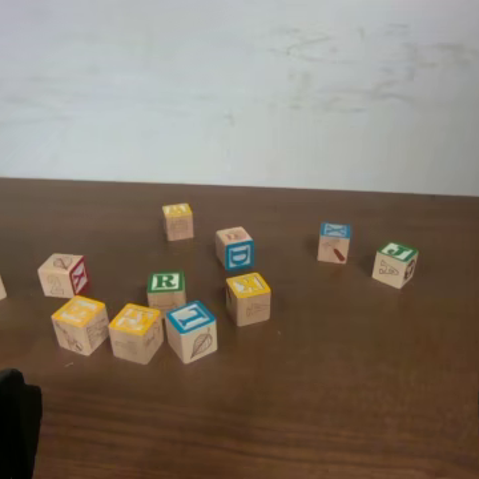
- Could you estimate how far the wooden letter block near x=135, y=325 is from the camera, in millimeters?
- Roughly 328 millimeters
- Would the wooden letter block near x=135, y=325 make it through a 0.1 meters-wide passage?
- Yes
